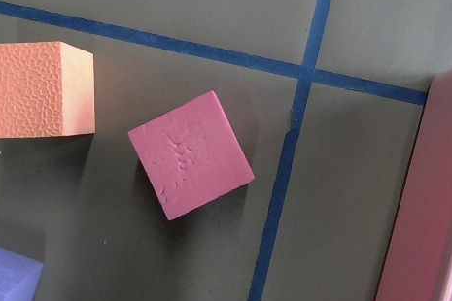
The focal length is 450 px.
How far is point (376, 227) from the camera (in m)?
0.33
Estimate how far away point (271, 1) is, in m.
0.33
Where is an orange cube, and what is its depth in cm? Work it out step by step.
Location: (32, 87)
Edge pixels: (32, 43), (33, 136)
Size in the image = sqrt((33 - 32)**2 + (136 - 43)**2) = 93 px
Real size ~ 5.9 cm
Distance = focal length * real size / size in the image = 450 * 5.9 / 93 = 28.5 cm
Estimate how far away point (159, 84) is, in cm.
33.7
